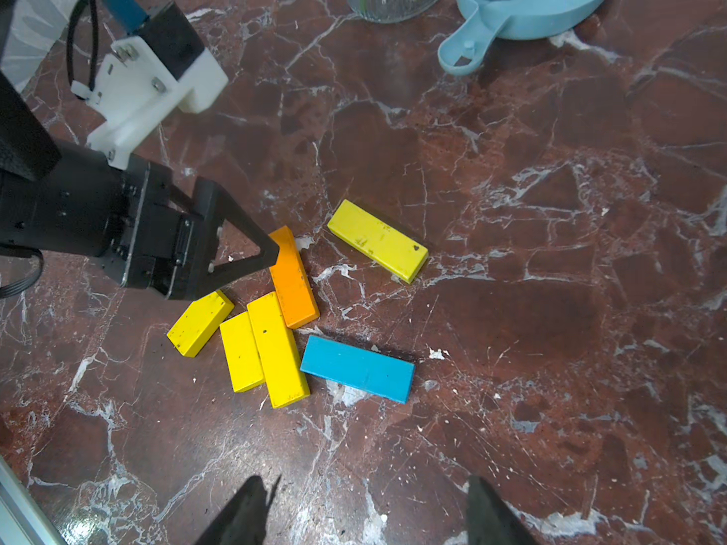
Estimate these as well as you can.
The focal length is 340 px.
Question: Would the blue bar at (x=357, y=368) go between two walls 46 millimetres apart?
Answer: Yes

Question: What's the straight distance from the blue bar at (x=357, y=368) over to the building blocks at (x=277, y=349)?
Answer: Approximately 72 millimetres

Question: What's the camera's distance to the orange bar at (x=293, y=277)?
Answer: Approximately 300 millimetres

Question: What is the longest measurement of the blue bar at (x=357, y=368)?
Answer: Approximately 90 millimetres

